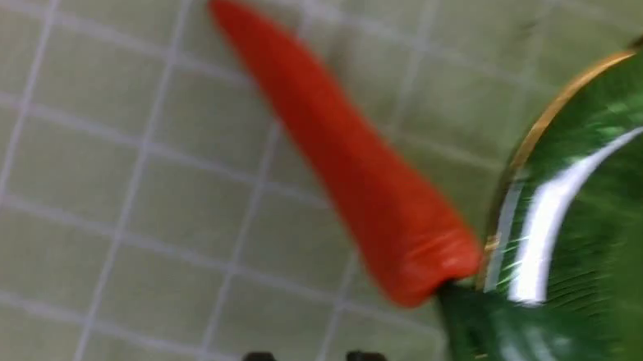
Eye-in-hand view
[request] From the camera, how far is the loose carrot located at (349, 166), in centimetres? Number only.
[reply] 27.4
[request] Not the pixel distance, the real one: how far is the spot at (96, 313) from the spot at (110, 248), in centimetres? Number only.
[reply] 2.8
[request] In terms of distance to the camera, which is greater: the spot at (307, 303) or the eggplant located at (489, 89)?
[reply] Eggplant not visible.
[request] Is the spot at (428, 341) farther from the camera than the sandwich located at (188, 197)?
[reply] Sandwich not visible.
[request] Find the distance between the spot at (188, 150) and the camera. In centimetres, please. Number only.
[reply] 31.4
